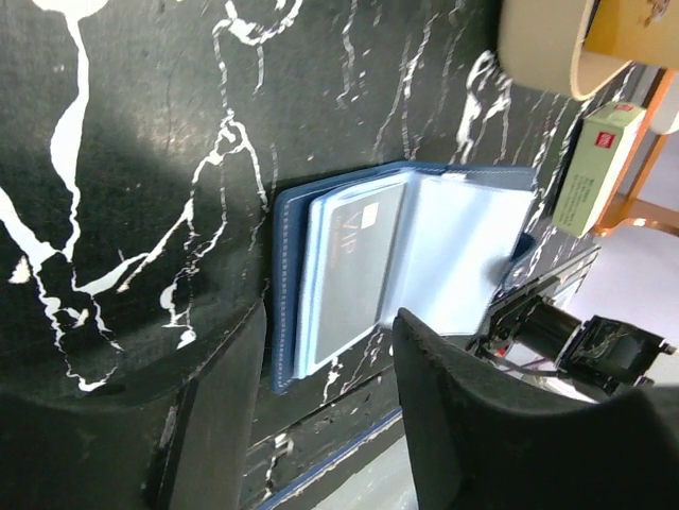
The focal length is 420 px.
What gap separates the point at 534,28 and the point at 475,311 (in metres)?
0.144

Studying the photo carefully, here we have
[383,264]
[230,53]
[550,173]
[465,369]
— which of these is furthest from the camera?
[550,173]

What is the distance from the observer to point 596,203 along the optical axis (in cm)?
38.7

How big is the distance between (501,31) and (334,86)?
105mm

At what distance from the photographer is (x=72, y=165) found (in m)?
0.105

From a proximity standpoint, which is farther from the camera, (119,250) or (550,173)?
(550,173)

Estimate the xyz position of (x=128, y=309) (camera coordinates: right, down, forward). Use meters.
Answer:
(-0.067, 0.017, 0.136)

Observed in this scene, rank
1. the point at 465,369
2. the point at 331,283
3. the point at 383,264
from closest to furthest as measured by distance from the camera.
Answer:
the point at 465,369 < the point at 331,283 < the point at 383,264

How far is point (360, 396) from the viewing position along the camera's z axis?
305 mm

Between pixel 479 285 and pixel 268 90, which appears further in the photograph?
pixel 479 285

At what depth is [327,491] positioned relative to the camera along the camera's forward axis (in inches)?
13.50

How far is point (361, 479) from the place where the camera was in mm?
390

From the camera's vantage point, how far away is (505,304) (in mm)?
474

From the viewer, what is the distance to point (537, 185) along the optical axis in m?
0.356

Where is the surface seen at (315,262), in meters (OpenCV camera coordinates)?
(-0.007, 0.002, 0.171)

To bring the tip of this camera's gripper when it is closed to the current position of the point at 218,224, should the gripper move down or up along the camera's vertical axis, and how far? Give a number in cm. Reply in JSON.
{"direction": "up", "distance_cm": 3.0}

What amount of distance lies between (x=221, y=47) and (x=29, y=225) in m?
0.070

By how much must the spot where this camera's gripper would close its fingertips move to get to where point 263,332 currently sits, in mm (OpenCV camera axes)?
(-25, 10, 14)

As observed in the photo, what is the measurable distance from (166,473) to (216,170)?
93 millimetres

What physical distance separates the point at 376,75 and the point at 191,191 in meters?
0.087

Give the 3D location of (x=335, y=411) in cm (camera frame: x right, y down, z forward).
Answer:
(0.3, 10.7, 28.8)

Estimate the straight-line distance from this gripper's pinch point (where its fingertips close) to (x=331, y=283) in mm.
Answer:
36

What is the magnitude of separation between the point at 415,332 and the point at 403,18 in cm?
12.3

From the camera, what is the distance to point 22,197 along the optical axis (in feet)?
0.331

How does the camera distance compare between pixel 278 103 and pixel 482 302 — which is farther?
pixel 482 302

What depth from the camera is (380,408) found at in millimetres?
344

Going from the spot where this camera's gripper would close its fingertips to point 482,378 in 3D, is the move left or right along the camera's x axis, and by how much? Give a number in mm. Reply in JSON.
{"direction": "right", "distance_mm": 32}
